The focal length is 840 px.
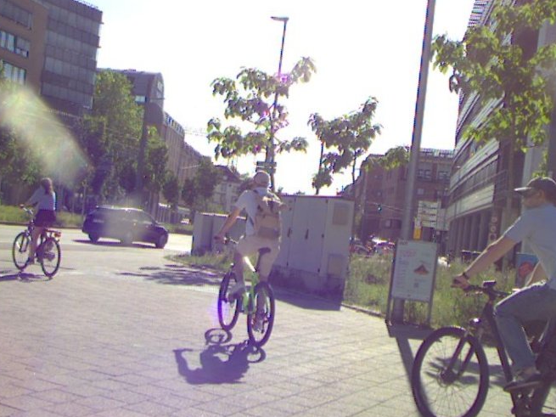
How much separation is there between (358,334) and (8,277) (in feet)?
19.9

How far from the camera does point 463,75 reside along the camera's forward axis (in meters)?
15.8

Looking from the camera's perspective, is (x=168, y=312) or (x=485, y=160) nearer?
(x=168, y=312)

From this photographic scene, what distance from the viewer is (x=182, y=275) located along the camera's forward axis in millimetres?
17990

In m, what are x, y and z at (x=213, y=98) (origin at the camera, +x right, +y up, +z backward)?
(-1.88, 3.03, -23.93)

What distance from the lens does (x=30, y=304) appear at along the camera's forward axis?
34.3ft

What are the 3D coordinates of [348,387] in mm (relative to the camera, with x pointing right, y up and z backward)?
(604, -1519, -7383)

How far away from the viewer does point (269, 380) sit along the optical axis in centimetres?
728

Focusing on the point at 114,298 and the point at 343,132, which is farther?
the point at 343,132

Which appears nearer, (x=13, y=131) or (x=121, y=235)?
(x=121, y=235)

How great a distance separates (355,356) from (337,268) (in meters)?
7.41

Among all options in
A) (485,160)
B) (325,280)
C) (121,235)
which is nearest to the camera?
(325,280)

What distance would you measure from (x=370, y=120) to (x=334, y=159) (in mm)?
2030

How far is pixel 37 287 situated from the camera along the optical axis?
1261 centimetres

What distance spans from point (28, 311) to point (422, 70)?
22.7 feet

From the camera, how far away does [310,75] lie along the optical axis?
24854 mm

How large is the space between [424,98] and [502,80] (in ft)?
9.33

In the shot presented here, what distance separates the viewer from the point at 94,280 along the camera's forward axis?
1474cm

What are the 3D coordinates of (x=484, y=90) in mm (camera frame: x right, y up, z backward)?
(3596, 1997, -15089)

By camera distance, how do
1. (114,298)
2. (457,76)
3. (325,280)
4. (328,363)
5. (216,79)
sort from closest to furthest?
(328,363) < (114,298) < (457,76) < (325,280) < (216,79)

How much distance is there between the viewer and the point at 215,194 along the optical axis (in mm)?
69269

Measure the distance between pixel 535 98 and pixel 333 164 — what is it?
17.1m

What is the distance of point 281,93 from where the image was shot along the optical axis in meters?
23.9
